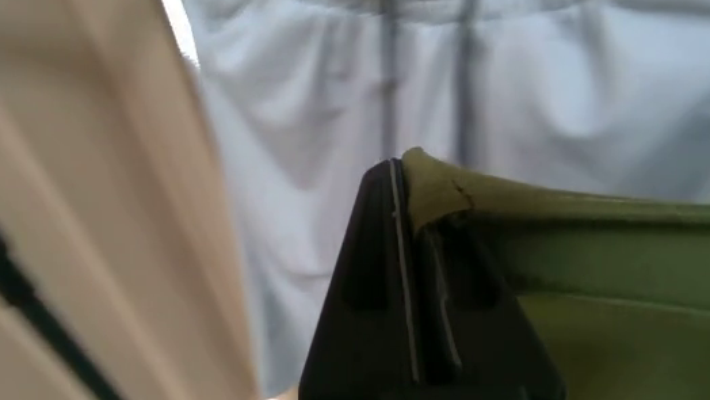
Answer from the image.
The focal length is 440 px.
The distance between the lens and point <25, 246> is fifty-eight centimetres.
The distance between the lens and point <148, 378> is seventy-seven centimetres.
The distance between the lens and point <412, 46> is twenty-three centimetres.
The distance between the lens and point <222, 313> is seventy-seven centimetres.
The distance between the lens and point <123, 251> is sixty-four centimetres.
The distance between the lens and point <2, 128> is fifty centimetres.
